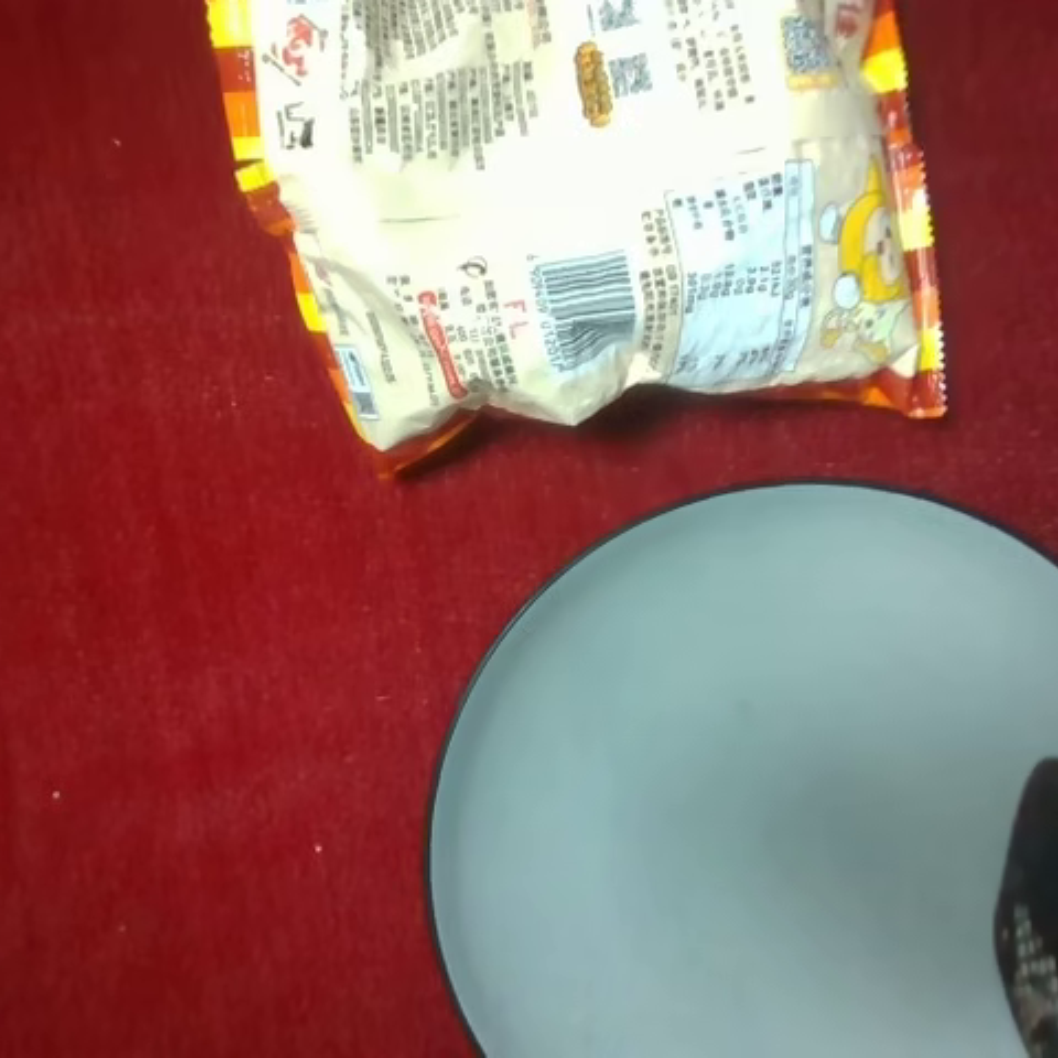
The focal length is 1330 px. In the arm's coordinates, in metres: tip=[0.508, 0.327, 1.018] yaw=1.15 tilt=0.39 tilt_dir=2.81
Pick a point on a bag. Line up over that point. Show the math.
Bag: pixel (607, 199)
Going straight down, the gripper lands at: (483, 622)
Offset right in the picture ≈ 0.034 m
Offset up in the picture ≈ 0.115 m
Picture right, in the arm's axes = (cos(yaw), sin(yaw)) = (cos(1.15), sin(1.15)) = (0.408, 0.913)
Picture up, in the arm's axes = (-sin(yaw), cos(yaw)) = (-0.913, 0.408)
Move = offset right · picture right + offset up · picture up = 0.034 · (0.408, 0.913) + 0.115 · (-0.913, 0.408) = (-0.091, 0.078) m
New position = tip + move = (0.508, 0.327) + (-0.091, 0.078) = (0.417, 0.405) m
Length of the move = √((-0.091)² + 0.078²) = 0.120 m
Already lined up (within 0.02 m)? 0.120 ≥ 0.02, so no
